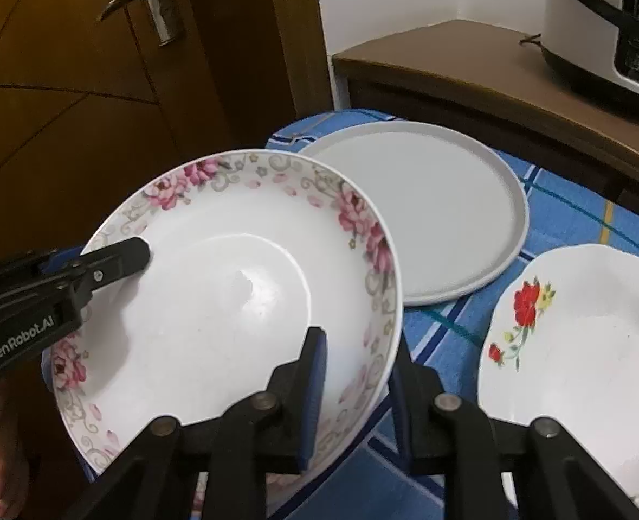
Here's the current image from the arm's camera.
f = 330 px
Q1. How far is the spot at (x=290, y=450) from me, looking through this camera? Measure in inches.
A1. 2.6 in or so.

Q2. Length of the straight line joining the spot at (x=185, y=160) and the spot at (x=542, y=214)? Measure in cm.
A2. About 53.6 cm.

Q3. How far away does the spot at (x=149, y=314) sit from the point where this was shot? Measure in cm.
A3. Depth: 15.6 cm.

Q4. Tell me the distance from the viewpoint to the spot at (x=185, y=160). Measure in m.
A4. It's 0.531 m away.

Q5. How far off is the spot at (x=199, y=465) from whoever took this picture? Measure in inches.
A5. The spot at (x=199, y=465) sits about 2.6 in away.

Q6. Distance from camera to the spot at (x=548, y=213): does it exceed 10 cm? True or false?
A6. true

